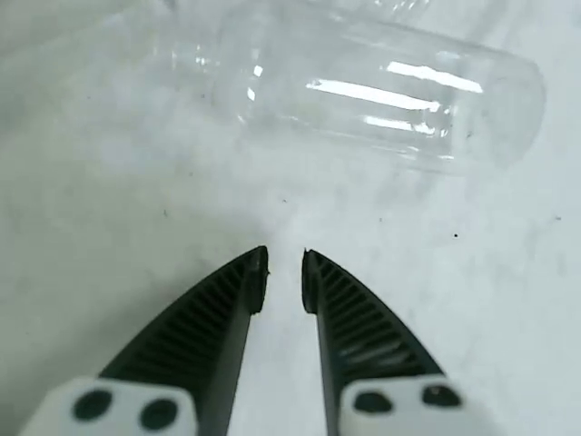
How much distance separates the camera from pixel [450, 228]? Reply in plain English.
It's roughly 7.0 inches from the lens.
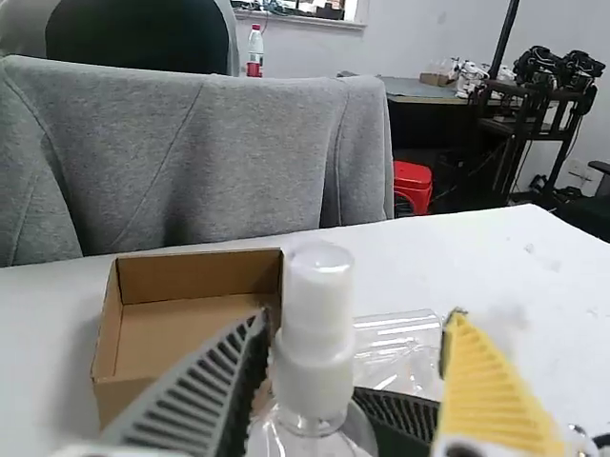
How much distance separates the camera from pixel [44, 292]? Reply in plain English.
It's roughly 18.5 inches from the lens.
